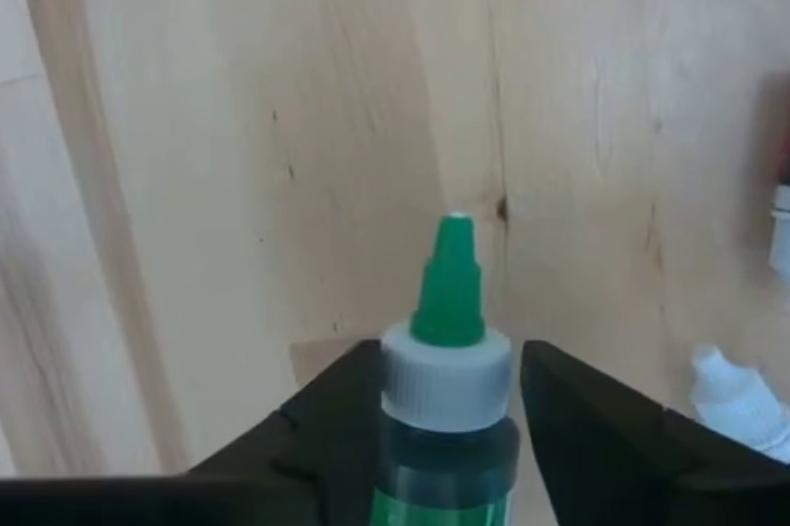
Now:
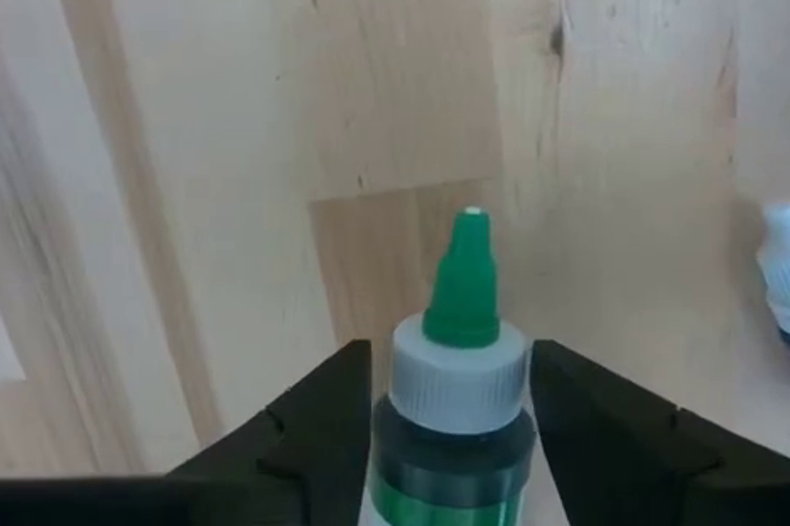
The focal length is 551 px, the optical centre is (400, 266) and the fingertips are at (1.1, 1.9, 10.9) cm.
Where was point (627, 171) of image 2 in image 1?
[572, 318]
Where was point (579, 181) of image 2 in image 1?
[530, 326]
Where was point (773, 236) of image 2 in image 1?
[703, 382]
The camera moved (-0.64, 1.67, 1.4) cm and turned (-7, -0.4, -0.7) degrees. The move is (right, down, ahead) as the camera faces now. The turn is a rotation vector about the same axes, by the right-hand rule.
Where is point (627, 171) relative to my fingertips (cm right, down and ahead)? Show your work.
Same point in image 1: (572, 318)
Lens distortion: small
Without the rotation = (572, 318) rotated by (7, 0.4, 0.7) degrees = (575, 253)
Shift in y = 253 − 171 = 82 px
Pixels from centre = 253 − 266 = -13 px
Depth = (focal length × move down − pixels from centre × move ahead) / shift = (551 × 1.67 − (-13) × 1.4) / 82 = (920.17 − (-18.2)) / 82 = 938.37 / 82 = 11.4 cm
Right of the camera = (x − centre x) × depth / focal length = (627 − 400) × 11.4 / 551 = 4.7 cm
Down from the camera = (y − centre y) × depth / focal length = (171 − 266) × 11.4 / 551 = -2.0 cm
Offset = (right, down, depth) − fingertips = (4.7, -2.0, 11.4) − (1.1, 1.9, 10.9) = (3.6, -3.9, 0.5) cm
Would closing now pinch that exact spot? no
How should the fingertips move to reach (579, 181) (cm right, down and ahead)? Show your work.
Same point in image 1: (530, 326)
Lens distortion: small
Without the rotation = (530, 326) rotated by (7, 0.4, 0.7) degrees = (533, 260)
Shift in y = 260 − 181 = 79 px
Pixels from centre = 260 − 266 = -6 px
Depth = (focal length × move down − pixels from centre × move ahead) / shift = (551 × 1.67 − (-6) × 1.4) / 79 = (920.17 − (-8.4)) / 79 = 928.57 / 79 = 11.8 cm
Right of the camera = (x − centre x) × depth / focal length = (579 − 400) × 11.8 / 551 = 3.8 cm
Down from the camera = (y − centre y) × depth / focal length = (181 − 266) × 11.8 / 551 = -1.8 cm
Offset = (right, down, depth) − fingertips = (3.8, -1.8, 11.8) − (1.1, 1.9, 10.9) = (2.7, -3.7, 0.9) cm
Would closing now pinch that exact spot? no
